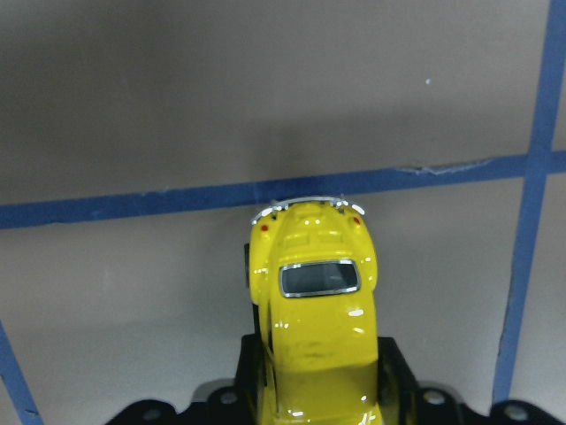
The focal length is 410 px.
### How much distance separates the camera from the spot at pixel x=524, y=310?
approx. 8.0 inches

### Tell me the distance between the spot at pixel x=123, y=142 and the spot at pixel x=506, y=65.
approx. 5.9 inches

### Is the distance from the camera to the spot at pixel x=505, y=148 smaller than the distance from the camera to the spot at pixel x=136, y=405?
no

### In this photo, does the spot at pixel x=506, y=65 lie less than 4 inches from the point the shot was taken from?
no

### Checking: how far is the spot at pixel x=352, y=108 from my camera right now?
approx. 6.2 inches

